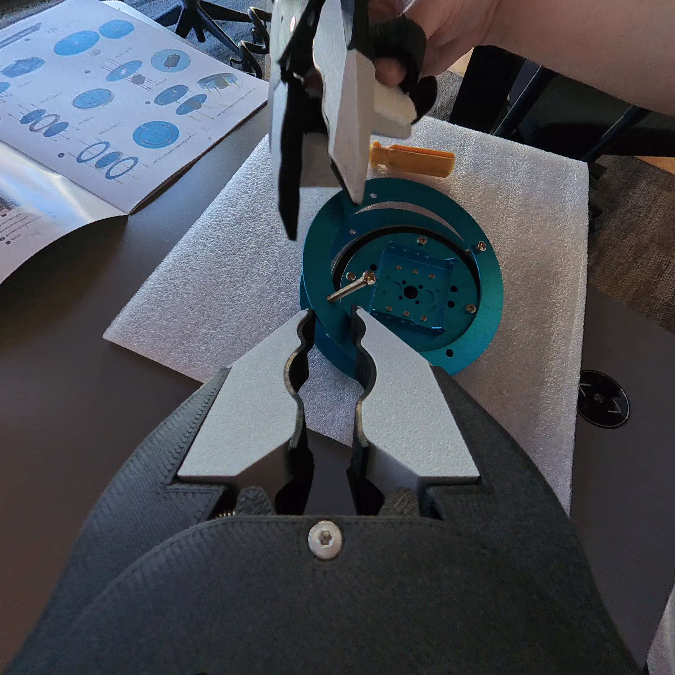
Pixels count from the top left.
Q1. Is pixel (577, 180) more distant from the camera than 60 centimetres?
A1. no

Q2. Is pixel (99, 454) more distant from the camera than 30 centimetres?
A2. no

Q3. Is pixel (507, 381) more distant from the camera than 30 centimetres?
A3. no

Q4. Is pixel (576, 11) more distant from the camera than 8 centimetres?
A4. yes

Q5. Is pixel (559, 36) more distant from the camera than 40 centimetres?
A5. no

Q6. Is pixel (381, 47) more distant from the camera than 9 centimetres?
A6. yes

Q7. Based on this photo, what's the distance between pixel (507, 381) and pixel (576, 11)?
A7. 23.8 centimetres

